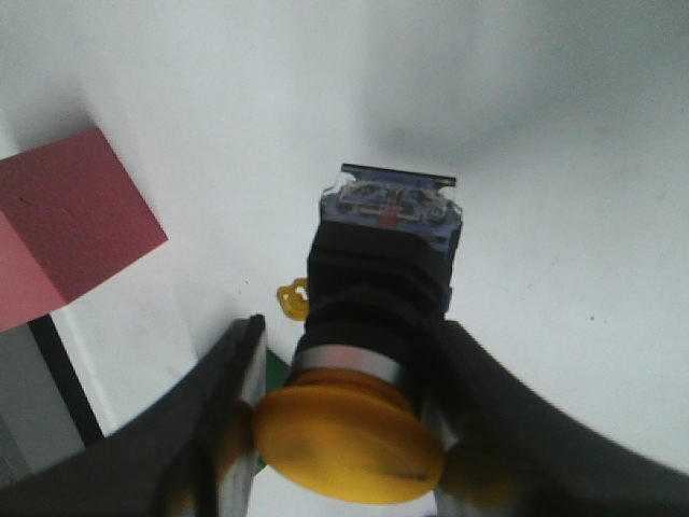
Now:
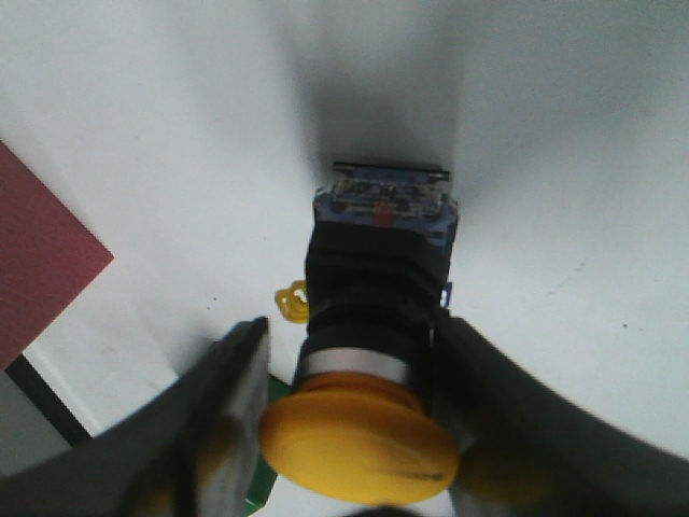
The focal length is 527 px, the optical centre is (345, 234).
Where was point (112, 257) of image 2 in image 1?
[165, 239]
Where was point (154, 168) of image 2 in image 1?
[218, 159]
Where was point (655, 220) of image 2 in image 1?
[613, 222]
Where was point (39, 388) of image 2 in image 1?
[66, 368]
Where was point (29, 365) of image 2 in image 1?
[63, 344]
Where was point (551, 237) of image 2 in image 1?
[532, 234]
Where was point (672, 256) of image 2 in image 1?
[627, 255]
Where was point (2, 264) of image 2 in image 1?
[84, 219]
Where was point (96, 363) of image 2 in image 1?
[125, 345]
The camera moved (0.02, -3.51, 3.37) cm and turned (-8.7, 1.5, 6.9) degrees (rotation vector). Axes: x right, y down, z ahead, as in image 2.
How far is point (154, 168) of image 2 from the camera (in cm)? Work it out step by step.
Same point in image 1: (218, 159)
Lens distortion: small
Corrected for the turn = (218, 159) rotated by (8.7, -1.5, -6.9) degrees = (186, 92)
Parallax in y = 92 - 168 = -76 px
Pixels from centre = 92 - 234 = -142 px
Depth = (focal length · move down - pixels from centre · move ahead) / parallax = (527 · (-3.51) - (-142) · 3.37) / (-76) = (-1849.77 - (-478.54)) / (-76) = -1371.23 / (-76) = 18.0 cm
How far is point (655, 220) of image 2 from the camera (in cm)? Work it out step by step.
Same point in image 1: (613, 222)
Lens distortion: small
Corrected for the turn = (613, 222) rotated by (8.7, -1.5, -6.9) degrees = (593, 110)
Parallax in y = 110 - 220 = -110 px
Pixels from centre = 110 - 234 = -124 px
Depth = (focal length · move down - pixels from centre · move ahead) / parallax = (527 · (-3.51) - (-124) · 3.37) / (-110) = (-1849.77 - (-417.88)) / (-110) = -1431.89 / (-110) = 13.0 cm
